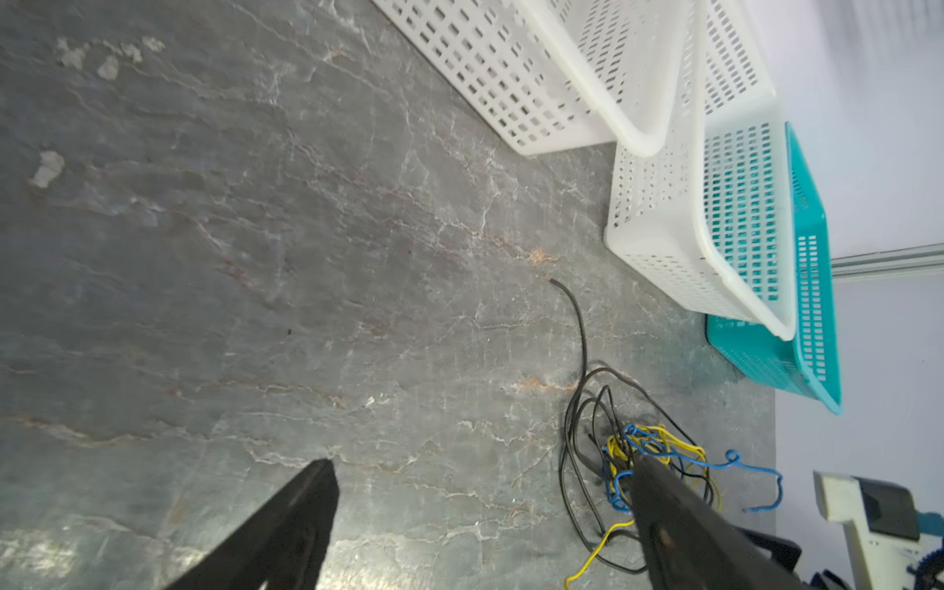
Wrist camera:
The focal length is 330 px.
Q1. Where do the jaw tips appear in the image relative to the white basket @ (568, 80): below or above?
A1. below

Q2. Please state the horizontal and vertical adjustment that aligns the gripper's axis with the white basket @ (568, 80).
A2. 52 mm right, 102 mm up

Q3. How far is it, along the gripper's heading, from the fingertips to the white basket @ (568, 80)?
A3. 149 mm

